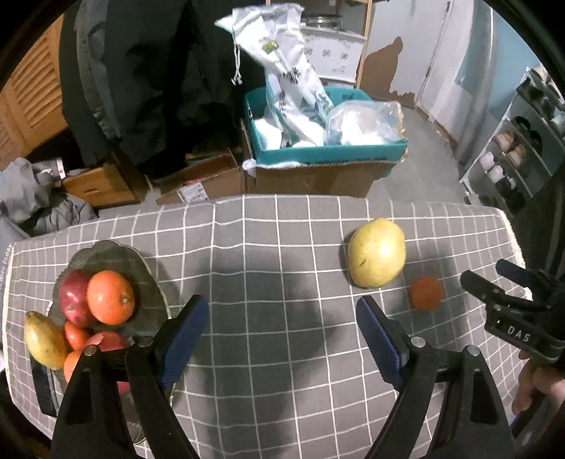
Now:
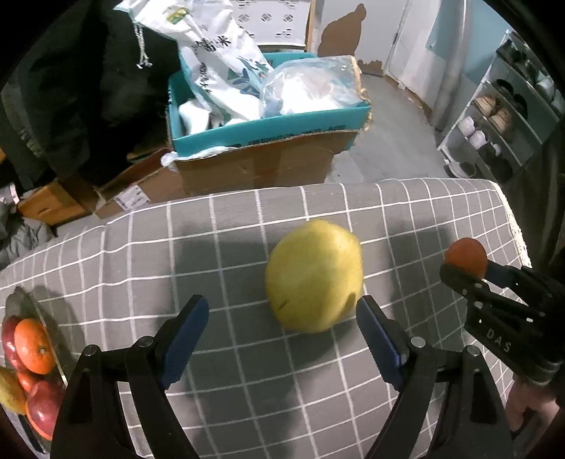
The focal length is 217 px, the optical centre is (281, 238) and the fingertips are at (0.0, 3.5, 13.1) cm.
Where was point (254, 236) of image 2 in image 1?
[335, 227]
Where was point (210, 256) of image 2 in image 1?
[306, 235]
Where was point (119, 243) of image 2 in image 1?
[230, 218]
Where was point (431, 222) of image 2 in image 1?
[446, 234]
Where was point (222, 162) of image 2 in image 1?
[292, 174]
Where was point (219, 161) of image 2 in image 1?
[290, 173]
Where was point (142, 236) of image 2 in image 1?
[254, 215]
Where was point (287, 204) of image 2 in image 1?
[356, 208]
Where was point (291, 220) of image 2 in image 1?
[358, 220]
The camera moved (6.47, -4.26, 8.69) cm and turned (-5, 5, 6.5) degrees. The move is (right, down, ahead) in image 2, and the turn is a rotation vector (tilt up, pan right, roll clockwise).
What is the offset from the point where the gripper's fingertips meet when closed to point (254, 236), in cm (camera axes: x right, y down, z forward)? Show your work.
Match in image 1: (335, 227)
Lens distortion: small
With the camera's turn undone = (335, 227) rotated by (5, -5, -6.5) degrees = (313, 203)
Parallax in x = 313 - 254 = 59 px
Pixels from centre = 313 - 281 = 32 px
Depth = (focal length * move right - pixels from centre * move ahead) / parallax = (217 * 6.47 - 32 * 8.69) / 59 = (1403.99 - 278.08) / 59 = 1125.91 / 59 = 19.1 cm
Right of the camera = (x - centre x) * depth / focal length = (254 - 281) * 19.1 / 217 = -2.4 cm
Down from the camera = (y - centre y) * depth / focal length = (236 - 238) * 19.1 / 217 = -0.2 cm
Offset = (right, down, depth) - fingertips = (-2.4, -0.2, 19.1) - (0.0, 3.5, 13.1) = (-2.4, -3.7, 6.0) cm
Would the fingertips close on that exact spot? no
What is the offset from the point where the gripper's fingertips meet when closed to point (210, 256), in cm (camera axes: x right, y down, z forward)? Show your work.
Match in image 1: (306, 235)
Lens distortion: small
With the camera's turn undone = (306, 235) rotated by (5, -5, -6.5) degrees = (285, 214)
Parallax in x = 285 - 210 = 75 px
Pixels from centre = 285 - 281 = 4 px
Depth = (focal length * move right - pixels from centre * move ahead) / parallax = (217 * 6.47 - 4 * 8.69) / 75 = (1403.99 - 34.76) / 75 = 1369.23 / 75 = 18.3 cm
Right of the camera ~ -6.2 cm
Down from the camera ~ 1.6 cm
Offset = (right, down, depth) - fingertips = (-6.2, 1.6, 18.3) - (0.0, 3.5, 13.1) = (-6.2, -1.9, 5.2) cm
Would the fingertips close on that exact spot? no
